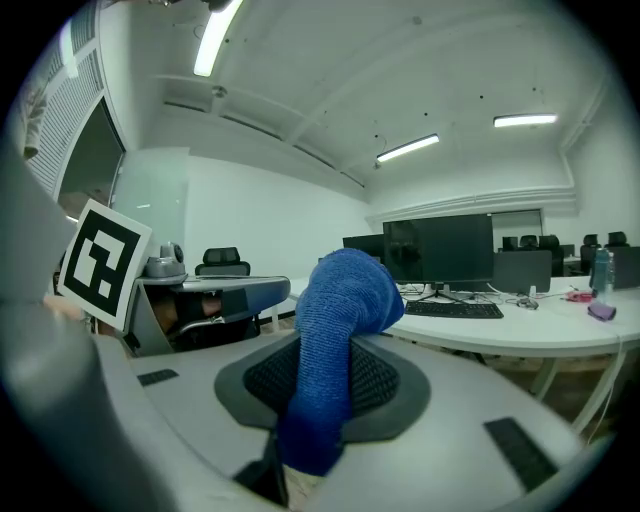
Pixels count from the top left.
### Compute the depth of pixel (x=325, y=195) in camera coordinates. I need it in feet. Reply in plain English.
Roughly 10.4 ft.

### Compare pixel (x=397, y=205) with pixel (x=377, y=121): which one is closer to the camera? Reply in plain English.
Pixel (x=377, y=121), it seems.

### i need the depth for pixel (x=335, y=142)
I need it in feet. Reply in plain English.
Roughly 9.3 ft from the viewpoint.

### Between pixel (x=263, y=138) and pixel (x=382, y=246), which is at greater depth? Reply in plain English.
Pixel (x=263, y=138), it's more distant.

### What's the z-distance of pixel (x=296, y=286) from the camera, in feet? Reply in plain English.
It's 4.5 ft away.

